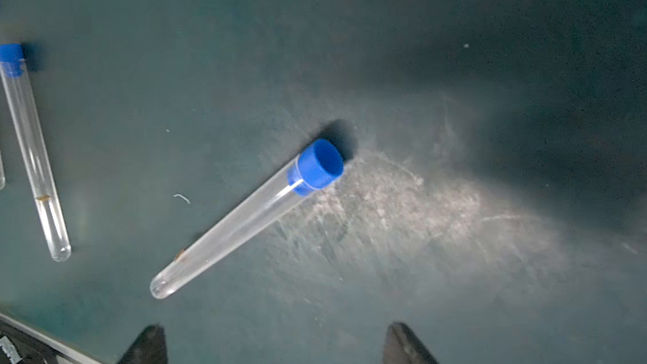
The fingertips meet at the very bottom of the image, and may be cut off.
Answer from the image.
what's the forward distance to the lone tube at (243,219) from the fingertips along the approach axis
Answer: 3.5 inches
If the jaws kept going straight ahead, would they pass within 0.63 inches of the lone tube at (243,219)?
Answer: No
